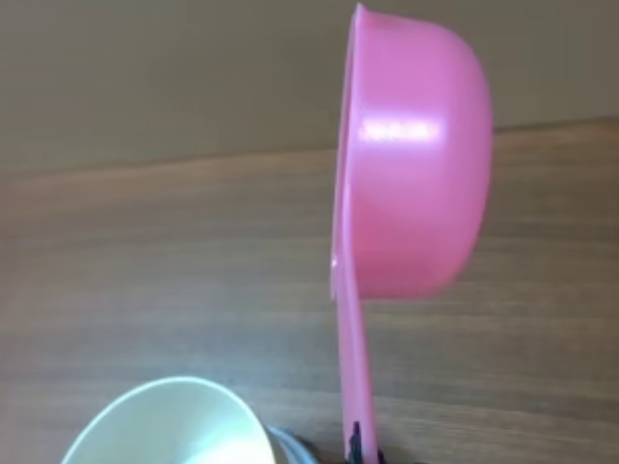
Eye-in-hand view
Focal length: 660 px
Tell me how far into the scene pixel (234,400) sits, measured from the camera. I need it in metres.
The depth is 0.398 m.
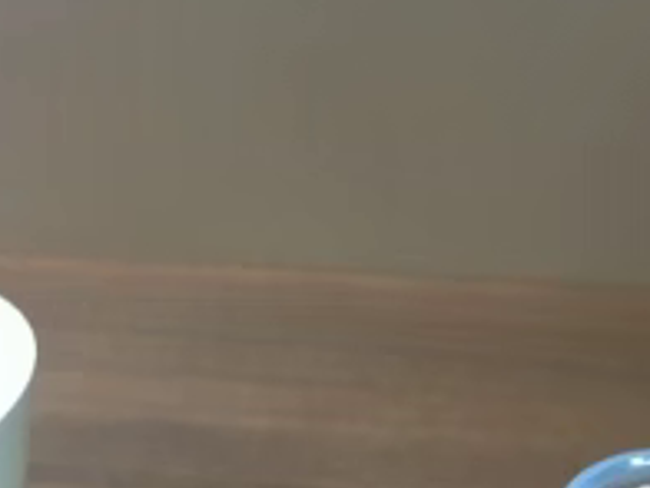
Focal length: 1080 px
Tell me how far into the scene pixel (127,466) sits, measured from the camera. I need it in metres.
The depth is 0.460 m.
